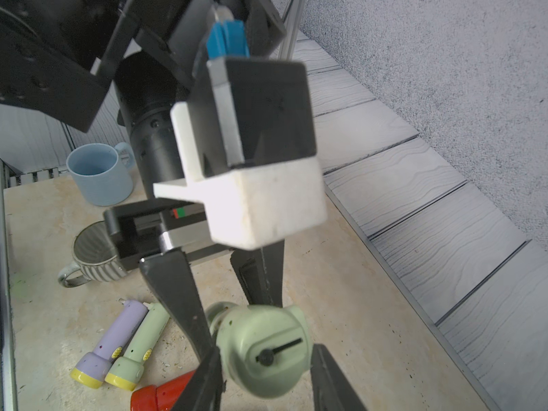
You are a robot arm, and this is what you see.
Question: Tell me whether point <536, 252> is closer to the camera than point <390, 58>.
Answer: Yes.

Question: I'd like to know which is nearer the camera: point <397, 126> or point <493, 121>.
Answer: point <493, 121>

Question: Depth estimate for point <7, 349>, please. Answer in inches. Just the number.
Answer: 13.2

